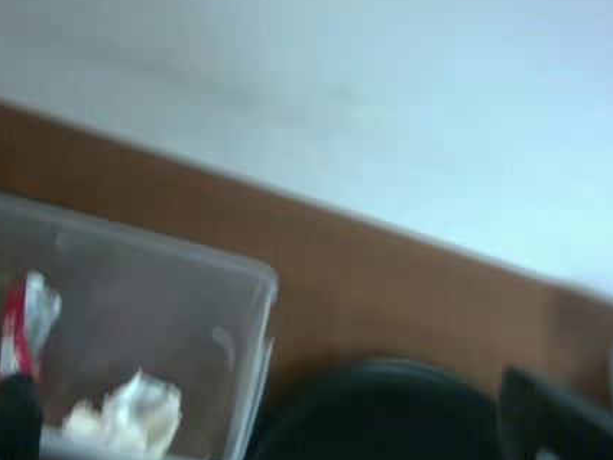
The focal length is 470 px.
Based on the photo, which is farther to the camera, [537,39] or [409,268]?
[409,268]

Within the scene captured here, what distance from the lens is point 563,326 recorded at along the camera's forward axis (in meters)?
0.620

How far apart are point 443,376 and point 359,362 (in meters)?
0.089

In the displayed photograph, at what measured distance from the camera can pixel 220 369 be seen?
459mm

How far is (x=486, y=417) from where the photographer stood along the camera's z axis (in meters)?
0.493

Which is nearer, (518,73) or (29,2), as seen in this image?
(518,73)

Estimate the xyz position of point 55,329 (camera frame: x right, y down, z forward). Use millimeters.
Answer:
(-245, 97, 441)

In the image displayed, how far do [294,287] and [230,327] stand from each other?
10.2 centimetres

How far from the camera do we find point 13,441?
0.270ft

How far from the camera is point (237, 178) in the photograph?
0.665 meters

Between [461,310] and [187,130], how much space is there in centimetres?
42.9

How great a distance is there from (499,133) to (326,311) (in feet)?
0.939

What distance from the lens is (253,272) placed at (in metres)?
0.428

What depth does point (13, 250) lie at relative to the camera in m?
0.442

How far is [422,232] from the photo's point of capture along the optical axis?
2.204 feet

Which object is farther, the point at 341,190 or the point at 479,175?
the point at 341,190

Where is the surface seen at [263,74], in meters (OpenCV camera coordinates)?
(-0.052, -0.186, 0.559)

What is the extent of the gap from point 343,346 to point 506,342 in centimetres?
20.9

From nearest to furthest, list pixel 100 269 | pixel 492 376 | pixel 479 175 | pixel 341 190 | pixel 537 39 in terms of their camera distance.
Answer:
pixel 100 269 → pixel 537 39 → pixel 492 376 → pixel 479 175 → pixel 341 190

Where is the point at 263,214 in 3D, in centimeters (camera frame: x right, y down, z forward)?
(-5.8, -2.0, 62.7)

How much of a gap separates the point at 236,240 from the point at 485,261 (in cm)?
34.9

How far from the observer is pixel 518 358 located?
56.6 cm

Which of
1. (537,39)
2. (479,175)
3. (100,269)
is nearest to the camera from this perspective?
(100,269)
